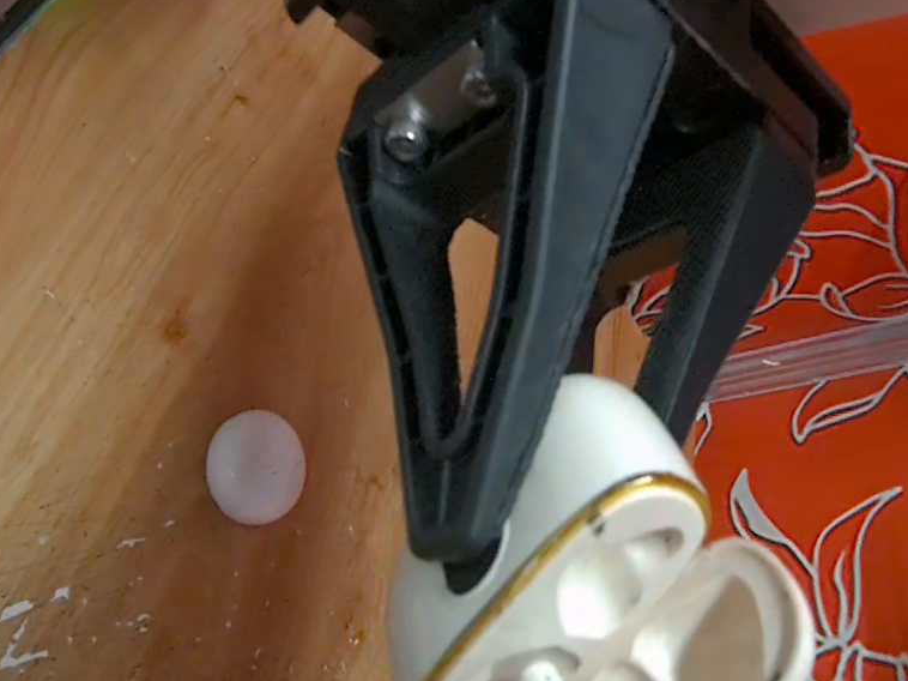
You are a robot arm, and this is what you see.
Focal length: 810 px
To centre the white disc in a zoomed-in view, which direction should the image itself be dragged, left or right? Answer: right
Hit the white disc sideways toward the farthest side edge of the frame. Which way is that, left or right? Answer: right
